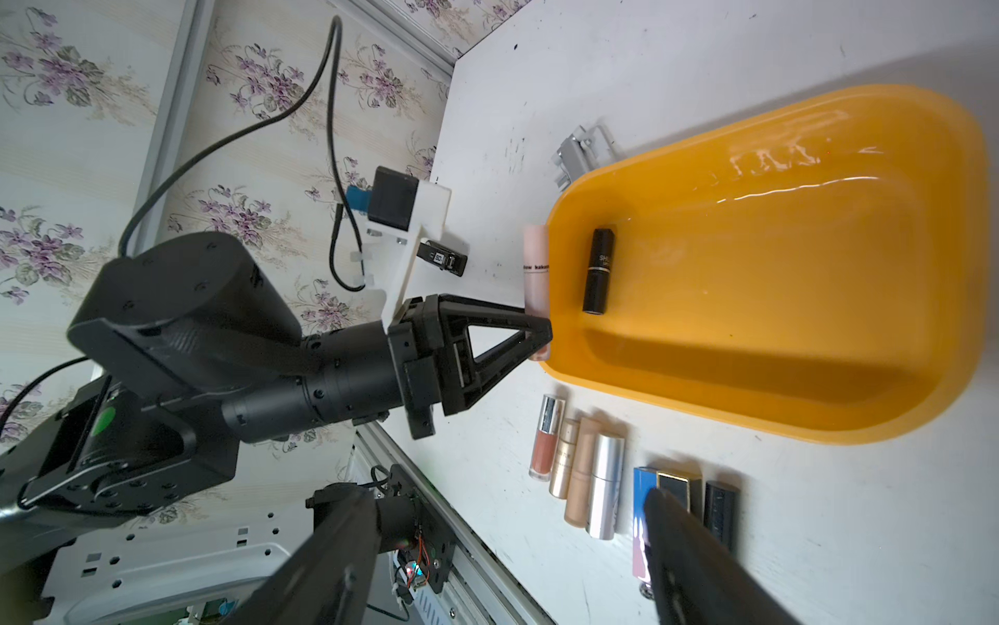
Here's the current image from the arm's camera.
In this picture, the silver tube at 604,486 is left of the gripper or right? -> Right
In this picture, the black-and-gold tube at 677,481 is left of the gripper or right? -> Right
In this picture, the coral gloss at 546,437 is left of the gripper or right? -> Right
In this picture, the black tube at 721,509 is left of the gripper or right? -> Right
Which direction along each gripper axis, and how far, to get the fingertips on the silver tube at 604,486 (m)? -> 0.081 m right, then 0.156 m down, then 0.131 m forward
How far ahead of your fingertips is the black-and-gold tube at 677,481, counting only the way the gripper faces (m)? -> 0.104 m
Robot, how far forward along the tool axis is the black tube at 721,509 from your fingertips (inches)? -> 3.3 in
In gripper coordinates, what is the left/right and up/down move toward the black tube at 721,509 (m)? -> 0.136 m right, then 0.114 m down
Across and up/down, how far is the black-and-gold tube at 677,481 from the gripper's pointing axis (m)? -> 0.118 m right, then 0.116 m down
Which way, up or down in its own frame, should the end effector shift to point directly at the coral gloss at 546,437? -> Down
